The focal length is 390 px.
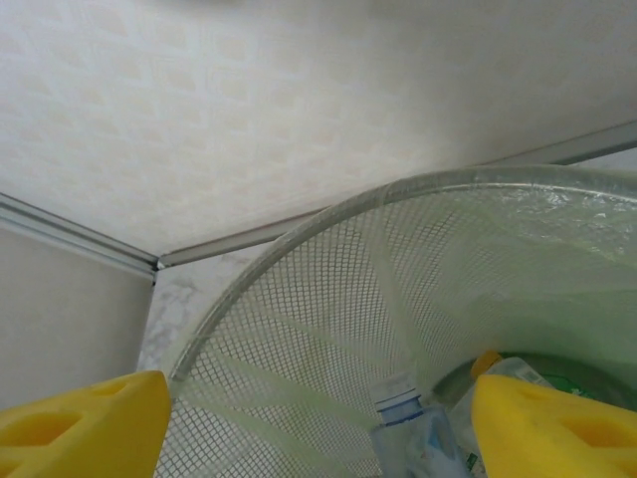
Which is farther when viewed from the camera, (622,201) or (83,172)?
(83,172)

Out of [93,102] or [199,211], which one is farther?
[199,211]

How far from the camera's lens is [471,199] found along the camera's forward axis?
13.9 cm

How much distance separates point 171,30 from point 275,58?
8.5 centimetres

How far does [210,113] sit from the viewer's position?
1.313 ft

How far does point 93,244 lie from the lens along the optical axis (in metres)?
0.699

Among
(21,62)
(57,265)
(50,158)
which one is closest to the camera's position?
(21,62)

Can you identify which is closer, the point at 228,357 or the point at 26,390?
the point at 228,357

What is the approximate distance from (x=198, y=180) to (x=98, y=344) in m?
0.392

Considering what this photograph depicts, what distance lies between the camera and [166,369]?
0.589 ft

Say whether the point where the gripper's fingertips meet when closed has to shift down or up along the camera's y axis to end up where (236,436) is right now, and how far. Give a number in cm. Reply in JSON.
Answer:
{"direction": "down", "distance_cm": 6.6}

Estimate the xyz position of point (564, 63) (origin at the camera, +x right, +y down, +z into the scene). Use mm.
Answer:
(210, -152, 330)

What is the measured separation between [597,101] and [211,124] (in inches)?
15.01

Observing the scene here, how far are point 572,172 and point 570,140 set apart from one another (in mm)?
360

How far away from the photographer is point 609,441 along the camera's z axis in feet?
0.229

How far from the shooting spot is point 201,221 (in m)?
0.632

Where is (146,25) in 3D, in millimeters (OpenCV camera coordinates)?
(-137, -173, 310)

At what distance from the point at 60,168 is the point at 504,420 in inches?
23.07

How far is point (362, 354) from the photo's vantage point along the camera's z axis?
9.61 inches

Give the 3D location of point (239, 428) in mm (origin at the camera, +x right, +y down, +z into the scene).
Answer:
(-41, 98, 204)

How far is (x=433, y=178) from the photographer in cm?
14.3

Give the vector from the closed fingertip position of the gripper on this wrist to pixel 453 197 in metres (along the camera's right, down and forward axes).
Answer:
(0.048, -0.052, 0.049)

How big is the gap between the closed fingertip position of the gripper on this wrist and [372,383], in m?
0.182

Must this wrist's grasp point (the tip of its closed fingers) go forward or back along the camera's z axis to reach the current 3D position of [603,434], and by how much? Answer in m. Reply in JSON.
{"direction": "back", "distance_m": 0.023}

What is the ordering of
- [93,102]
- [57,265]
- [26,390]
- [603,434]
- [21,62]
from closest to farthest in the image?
1. [603,434]
2. [21,62]
3. [93,102]
4. [26,390]
5. [57,265]

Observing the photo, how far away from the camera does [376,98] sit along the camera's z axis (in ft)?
1.226

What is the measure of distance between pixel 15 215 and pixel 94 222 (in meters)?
0.107
